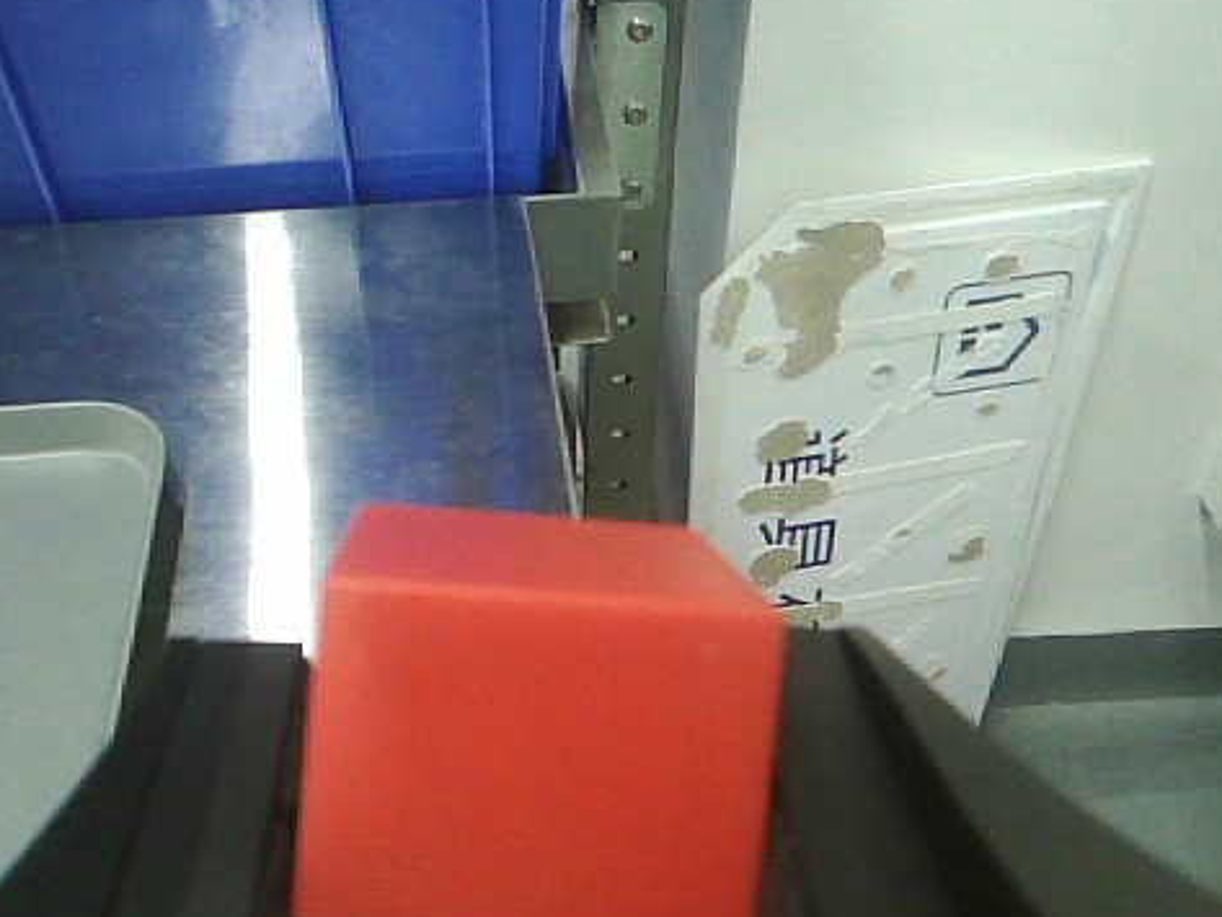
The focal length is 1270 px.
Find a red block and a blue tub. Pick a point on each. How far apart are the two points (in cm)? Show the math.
Red block: pixel (546, 701), depth ~ 8.8 cm
Blue tub: pixel (288, 1), depth ~ 50.9 cm
Offset across the image ~ 19.5 cm
Depth offset = 50.9 - 8.8 = 42.1 cm
Distance = sqrt(offset across the image**2 + depth offset**2) = sqrt(19.5**2 + 42.1**2) = 46.4 cm
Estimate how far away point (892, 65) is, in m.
0.806
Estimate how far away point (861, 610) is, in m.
1.125
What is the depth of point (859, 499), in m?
1.032
